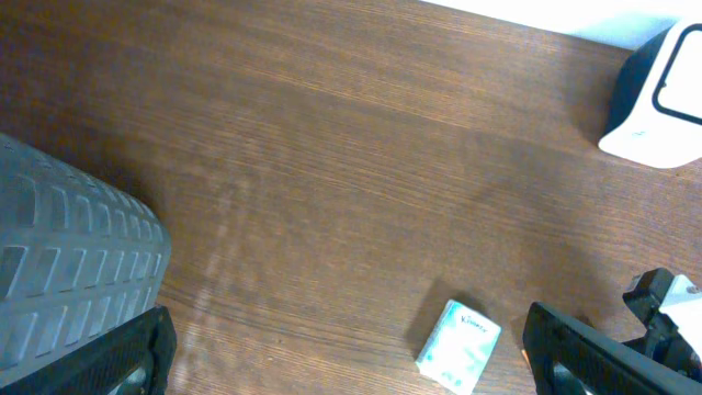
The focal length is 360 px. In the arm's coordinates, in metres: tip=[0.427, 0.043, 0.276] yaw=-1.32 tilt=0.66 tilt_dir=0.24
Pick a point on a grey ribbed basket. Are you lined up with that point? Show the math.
Grey ribbed basket: pixel (86, 240)
Where the gripper would land if it went straight down: (347, 285)
Offset right in the image ≈ -0.166 m
Offset up in the image ≈ 0.031 m
Image right, in the arm's axes = (cos(yaw), sin(yaw)) = (cos(-1.32), sin(-1.32)) = (0.248, -0.969)
Image up, in the arm's axes = (-sin(yaw), cos(yaw)) = (0.969, 0.248)
Move = offset right × image right + offset up × image up = -0.166 × (0.248, -0.969) + 0.031 × (0.969, 0.248) = (-0.011, 0.169) m
Target = tip + move = (0.427, 0.043) + (-0.011, 0.169) = (0.416, 0.212) m
Distance to move = √((-0.011)² + 0.169²) = 0.169 m
Lined up (within 0.02 m)? 0.169 ≥ 0.02, so no
